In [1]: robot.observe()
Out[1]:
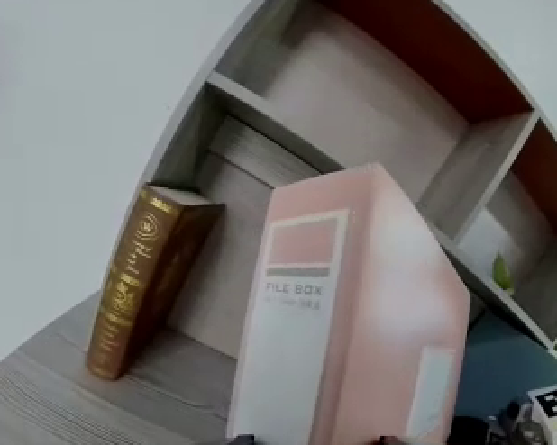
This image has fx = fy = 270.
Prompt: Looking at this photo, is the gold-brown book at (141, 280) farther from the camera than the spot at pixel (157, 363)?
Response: No

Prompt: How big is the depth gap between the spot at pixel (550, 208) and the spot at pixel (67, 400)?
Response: Approx. 15.9 centimeters

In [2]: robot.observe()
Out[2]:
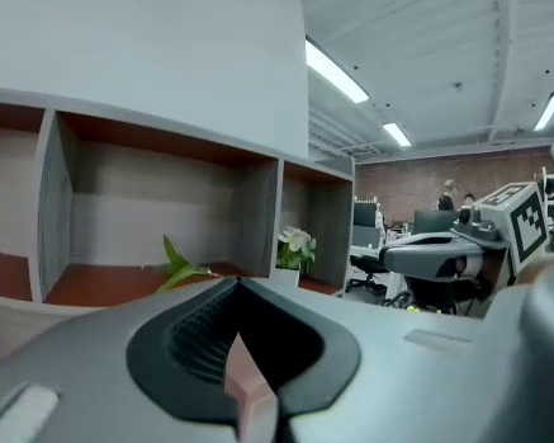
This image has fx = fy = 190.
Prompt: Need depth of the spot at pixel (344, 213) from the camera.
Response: Approx. 48.2 centimeters

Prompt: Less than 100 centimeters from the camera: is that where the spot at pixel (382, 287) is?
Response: No

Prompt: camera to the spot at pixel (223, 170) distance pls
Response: Approx. 36.7 centimeters

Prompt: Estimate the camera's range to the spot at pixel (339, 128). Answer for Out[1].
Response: Approx. 39.2 centimeters

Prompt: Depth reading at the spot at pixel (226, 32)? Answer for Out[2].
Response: Approx. 31.7 centimeters

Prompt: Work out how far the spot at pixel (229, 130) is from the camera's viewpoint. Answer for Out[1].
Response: Approx. 37.6 centimeters

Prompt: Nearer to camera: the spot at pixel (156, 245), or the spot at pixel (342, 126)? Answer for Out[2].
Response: The spot at pixel (156, 245)

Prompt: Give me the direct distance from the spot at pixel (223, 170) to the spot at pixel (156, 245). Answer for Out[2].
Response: Approx. 19.6 centimeters

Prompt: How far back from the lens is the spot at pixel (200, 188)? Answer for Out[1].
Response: Approx. 39.8 centimeters

